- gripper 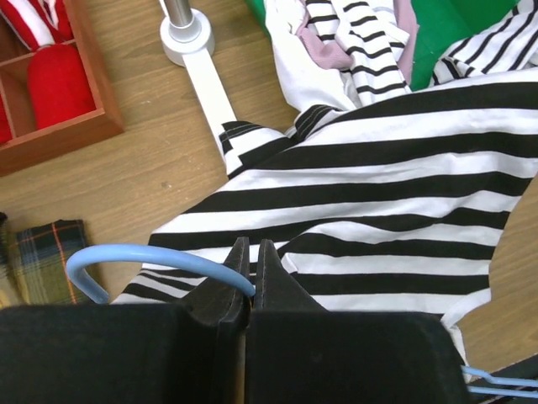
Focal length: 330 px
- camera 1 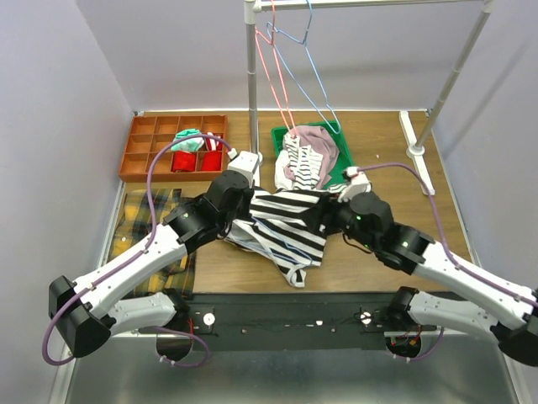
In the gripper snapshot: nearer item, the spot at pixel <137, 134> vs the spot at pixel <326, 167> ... the spot at pixel <326, 167>
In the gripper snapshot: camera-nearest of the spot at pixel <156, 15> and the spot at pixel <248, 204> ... the spot at pixel <248, 204>
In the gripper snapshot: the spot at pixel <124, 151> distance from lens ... 36.8cm
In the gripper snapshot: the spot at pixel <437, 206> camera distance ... 28.3cm
